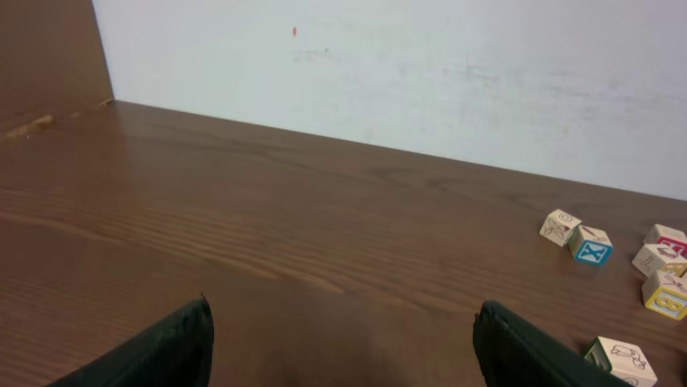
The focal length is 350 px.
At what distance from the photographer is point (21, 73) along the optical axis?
515 mm

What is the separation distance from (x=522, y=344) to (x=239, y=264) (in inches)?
12.07

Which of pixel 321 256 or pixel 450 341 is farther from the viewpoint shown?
pixel 321 256

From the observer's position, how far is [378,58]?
0.55m

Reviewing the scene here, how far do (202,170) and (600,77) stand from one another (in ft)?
1.90

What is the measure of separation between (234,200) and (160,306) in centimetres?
16.7

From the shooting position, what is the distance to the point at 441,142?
1.942 ft

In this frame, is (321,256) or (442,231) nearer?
(321,256)

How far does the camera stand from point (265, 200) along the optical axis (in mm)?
441

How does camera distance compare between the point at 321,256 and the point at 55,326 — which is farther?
the point at 321,256

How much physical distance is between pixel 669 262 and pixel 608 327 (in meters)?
0.12

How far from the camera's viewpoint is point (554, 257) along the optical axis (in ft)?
1.32

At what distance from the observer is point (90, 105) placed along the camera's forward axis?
63.0cm

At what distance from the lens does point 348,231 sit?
1.325 ft

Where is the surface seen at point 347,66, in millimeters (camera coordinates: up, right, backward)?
(201, 6, -561)

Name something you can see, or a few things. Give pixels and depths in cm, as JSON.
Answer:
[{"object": "wall", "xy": [431, 64], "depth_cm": 53.6}]

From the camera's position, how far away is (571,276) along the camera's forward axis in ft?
1.24

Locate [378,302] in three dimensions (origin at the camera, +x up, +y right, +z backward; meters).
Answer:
(-0.099, 0.032, -0.319)
